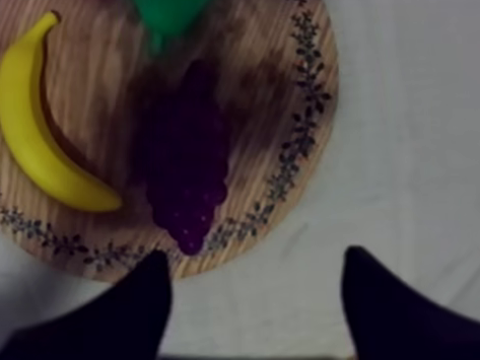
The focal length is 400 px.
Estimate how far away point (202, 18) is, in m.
0.263
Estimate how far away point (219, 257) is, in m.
0.297
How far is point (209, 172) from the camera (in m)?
0.246
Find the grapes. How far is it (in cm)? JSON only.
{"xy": [187, 161], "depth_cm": 23.9}
